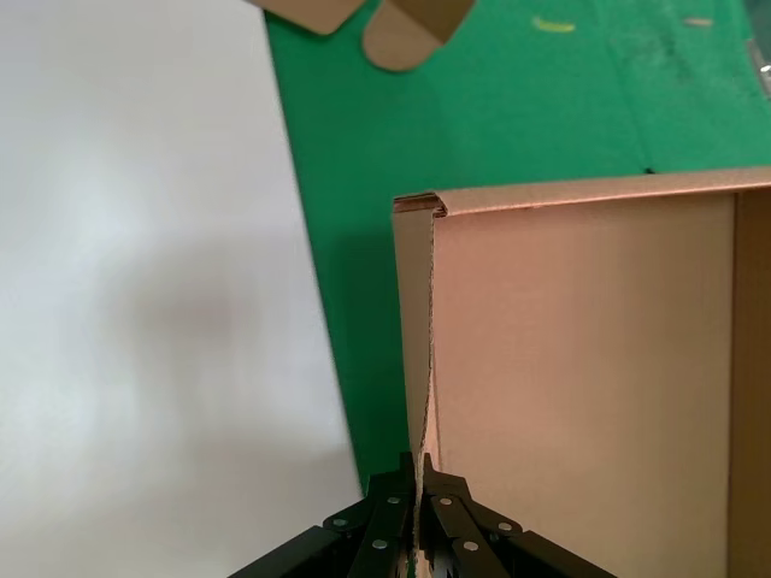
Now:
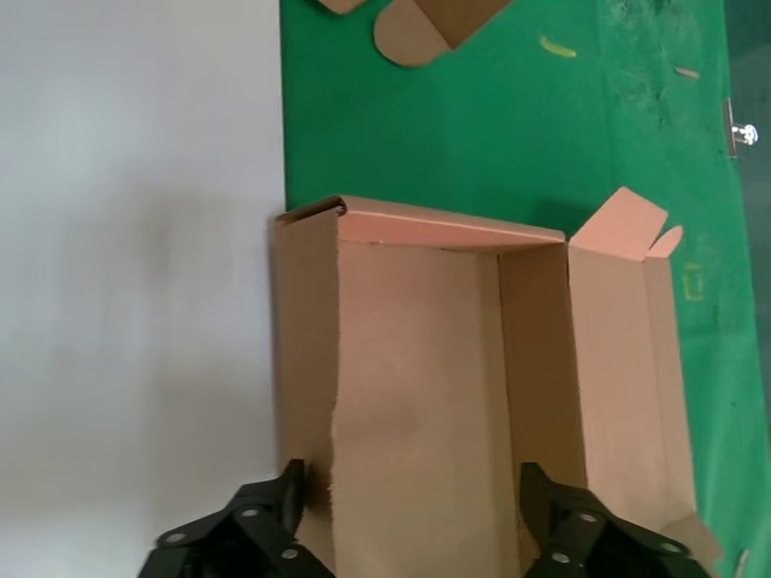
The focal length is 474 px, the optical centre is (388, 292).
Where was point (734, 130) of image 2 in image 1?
[765, 70]
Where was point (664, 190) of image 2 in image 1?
[700, 144]
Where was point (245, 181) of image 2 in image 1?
[261, 209]
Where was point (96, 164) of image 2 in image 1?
[116, 217]
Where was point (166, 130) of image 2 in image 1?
[178, 174]
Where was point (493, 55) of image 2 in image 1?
[488, 45]
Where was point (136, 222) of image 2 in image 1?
[162, 266]
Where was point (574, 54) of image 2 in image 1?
[572, 28]
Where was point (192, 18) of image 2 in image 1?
[186, 67]
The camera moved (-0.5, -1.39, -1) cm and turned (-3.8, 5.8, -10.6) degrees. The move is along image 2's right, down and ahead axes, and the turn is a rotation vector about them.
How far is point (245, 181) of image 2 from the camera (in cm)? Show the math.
Same point in image 1: (261, 209)
Lens distortion: small
Corrected for the turn = (261, 209) rotated by (3.8, -5.8, 10.6) degrees = (227, 145)
Disparity in y = 145 - 181 = -36 px
Pixels from centre = 145 - 292 = -147 px
Depth = (focal length · move down - pixels from centre · move ahead) / disparity = (474 · (-1.39) - (-147) · (-1)) / (-36) = (-658.86 - 147) / (-36) = -805.86 / (-36) = 22.4 cm
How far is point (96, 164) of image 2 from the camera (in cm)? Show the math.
Same point in image 1: (116, 217)
Lens distortion: small
Corrected for the turn = (116, 217) rotated by (3.8, -5.8, 10.6) degrees = (66, 121)
Disparity in y = 121 - 164 = -43 px
Pixels from centre = 121 - 292 = -171 px
Depth = (focal length · move down - pixels from centre · move ahead) / disparity = (474 · (-1.39) - (-171) · (-1)) / (-43) = (-658.86 - 171) / (-43) = -829.86 / (-43) = 19.3 cm
